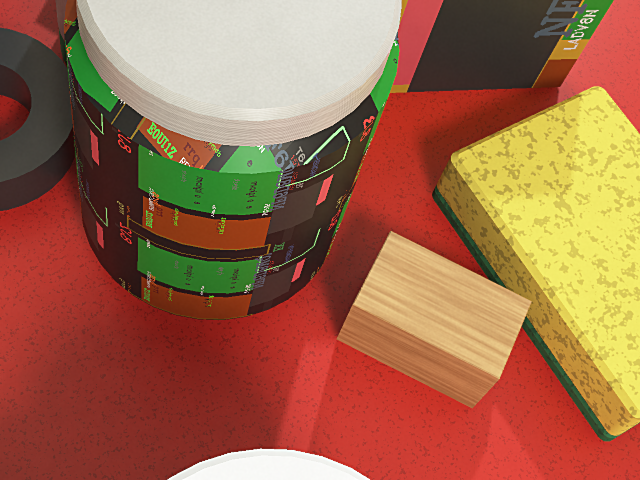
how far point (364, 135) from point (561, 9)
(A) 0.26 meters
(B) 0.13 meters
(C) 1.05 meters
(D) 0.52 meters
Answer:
(B) 0.13 meters
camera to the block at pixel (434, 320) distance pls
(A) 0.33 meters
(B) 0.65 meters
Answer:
(A) 0.33 meters
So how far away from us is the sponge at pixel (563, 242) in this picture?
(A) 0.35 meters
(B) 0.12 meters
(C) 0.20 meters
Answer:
(A) 0.35 meters
